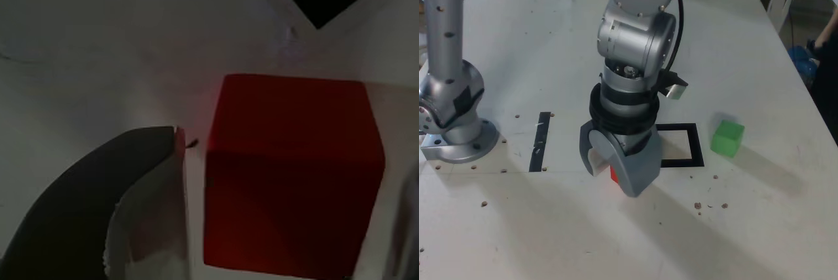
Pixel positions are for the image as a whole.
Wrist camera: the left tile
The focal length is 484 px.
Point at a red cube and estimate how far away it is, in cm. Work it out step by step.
Location: (288, 178)
Endpoints: (206, 171), (380, 184)
Size in the image = √((380 − 206)² + (184 − 171)²) = 174 px
Real size ≈ 3.8 cm
Depth = focal length × real size ÷ size in the image = 484 × 3.8 ÷ 174 = 10.6 cm
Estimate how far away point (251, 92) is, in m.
0.13
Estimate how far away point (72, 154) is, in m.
0.17
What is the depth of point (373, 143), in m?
0.11
